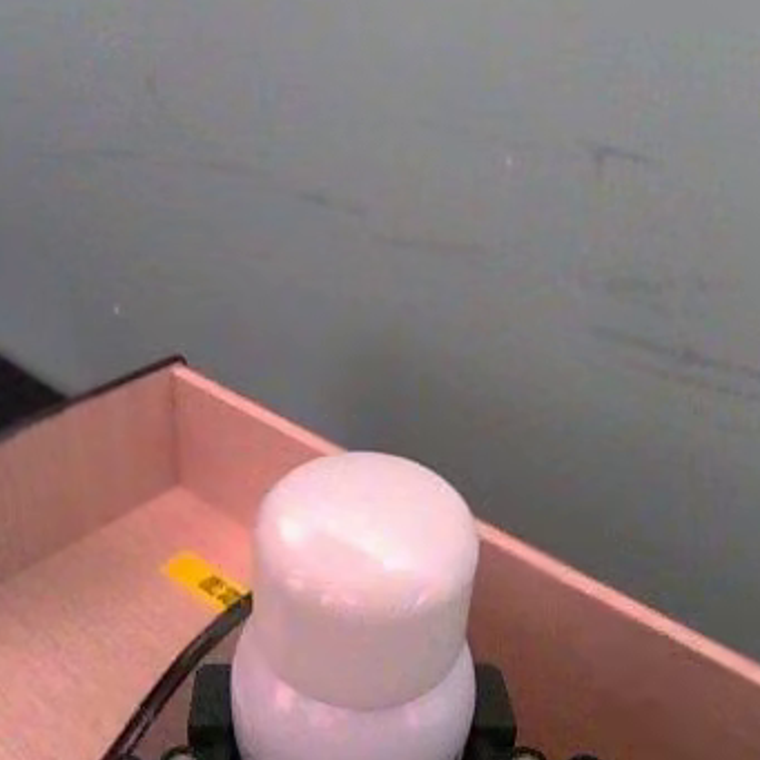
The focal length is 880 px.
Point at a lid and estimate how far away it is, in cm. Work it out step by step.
Pixel: (364, 542)
Edge pixels: (355, 707), (372, 454)
Span in the image = √((372 - 355)² + (707 - 454)²) = 254 px
True span ≈ 3.8 cm
Distance from the camera = focal length × true span / span in the image = 880 × 3.8 / 254 = 13.2 cm
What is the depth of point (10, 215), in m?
0.552
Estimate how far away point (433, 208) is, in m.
0.332
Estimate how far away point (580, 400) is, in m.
0.322
